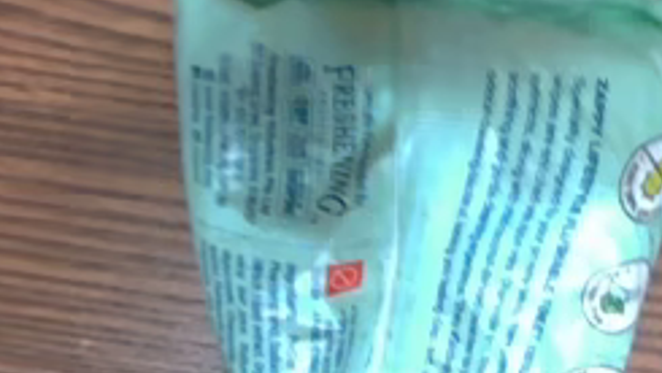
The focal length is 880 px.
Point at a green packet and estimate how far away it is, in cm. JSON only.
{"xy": [444, 112], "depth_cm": 11.6}
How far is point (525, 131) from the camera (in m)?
0.118
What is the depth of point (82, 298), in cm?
16.1
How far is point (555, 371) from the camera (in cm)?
13.7
